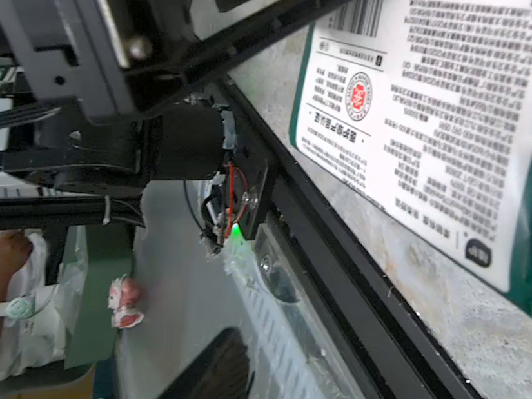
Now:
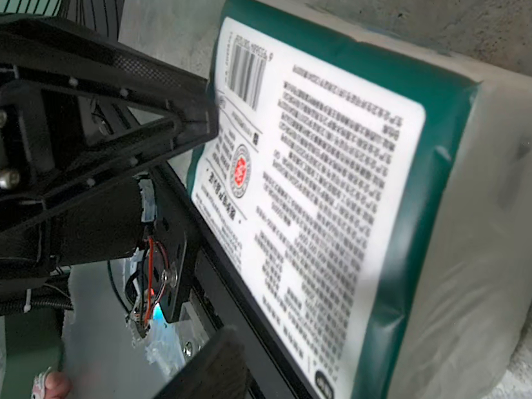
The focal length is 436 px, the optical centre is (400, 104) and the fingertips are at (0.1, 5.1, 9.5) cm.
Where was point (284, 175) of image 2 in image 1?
[417, 80]
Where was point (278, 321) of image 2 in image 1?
[416, 214]
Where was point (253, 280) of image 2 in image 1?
[382, 187]
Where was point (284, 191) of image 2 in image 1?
[418, 93]
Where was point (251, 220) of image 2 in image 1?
[377, 134]
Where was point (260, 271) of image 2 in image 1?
[391, 176]
